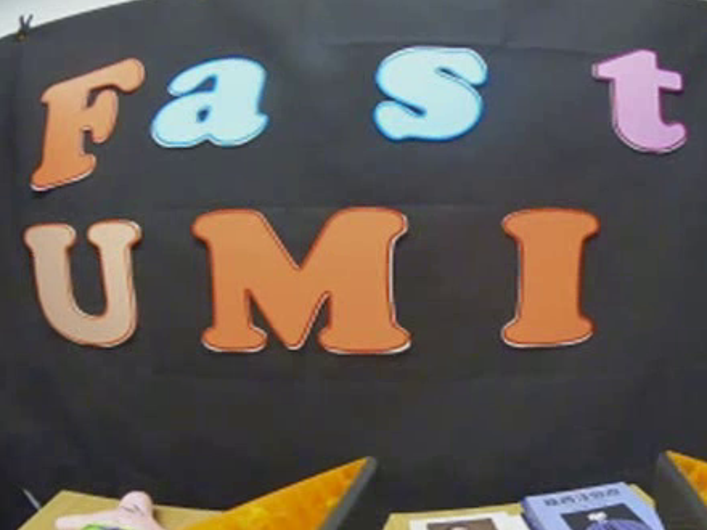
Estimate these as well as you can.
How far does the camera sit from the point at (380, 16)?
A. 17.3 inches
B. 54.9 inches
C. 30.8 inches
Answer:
C. 30.8 inches
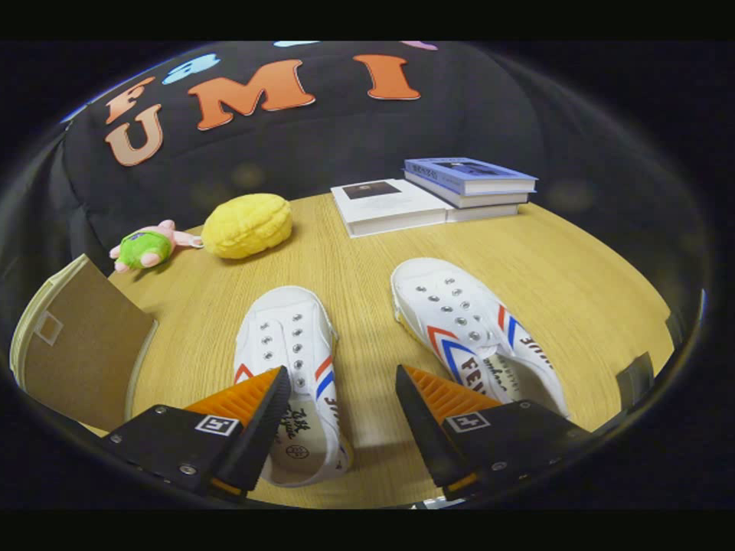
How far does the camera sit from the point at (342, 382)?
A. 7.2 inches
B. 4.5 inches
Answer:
A. 7.2 inches
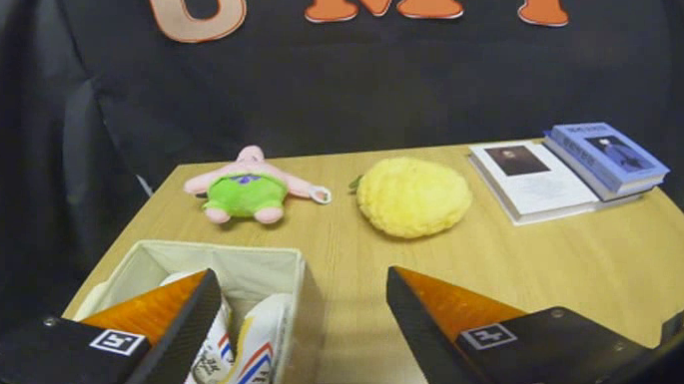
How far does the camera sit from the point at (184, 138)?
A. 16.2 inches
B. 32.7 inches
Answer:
B. 32.7 inches
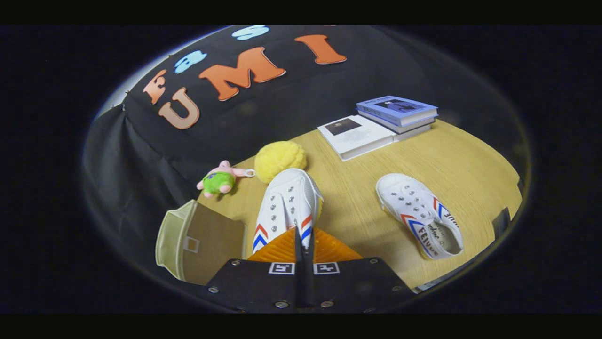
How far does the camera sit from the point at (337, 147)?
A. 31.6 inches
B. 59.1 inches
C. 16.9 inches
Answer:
C. 16.9 inches
